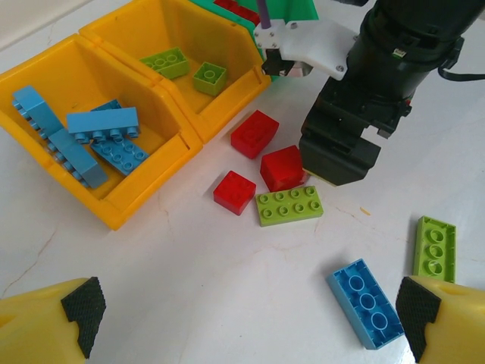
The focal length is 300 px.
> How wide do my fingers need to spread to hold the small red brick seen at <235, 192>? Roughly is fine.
around 3cm
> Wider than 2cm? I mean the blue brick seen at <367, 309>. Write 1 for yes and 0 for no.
1
